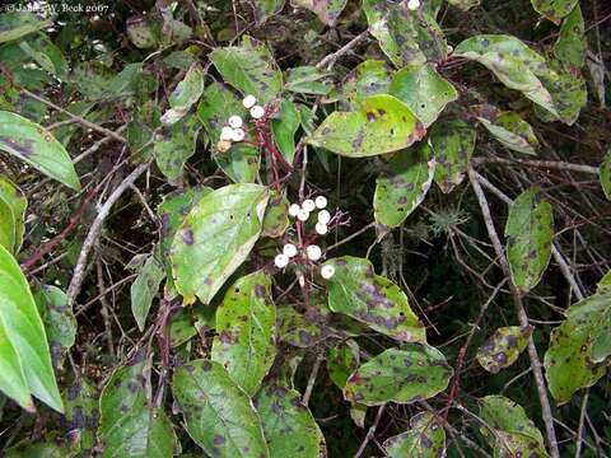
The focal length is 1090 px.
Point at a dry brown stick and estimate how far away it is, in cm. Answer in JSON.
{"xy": [96, 232], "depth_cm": 58.1}
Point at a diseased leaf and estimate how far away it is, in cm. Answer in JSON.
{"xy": [217, 239], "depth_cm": 50.5}
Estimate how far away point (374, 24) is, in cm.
54.9
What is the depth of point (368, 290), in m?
0.541
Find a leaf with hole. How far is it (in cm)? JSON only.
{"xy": [246, 331], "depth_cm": 53.5}
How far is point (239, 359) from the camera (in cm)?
53.6
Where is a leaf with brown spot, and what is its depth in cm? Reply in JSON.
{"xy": [400, 377], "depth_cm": 58.2}
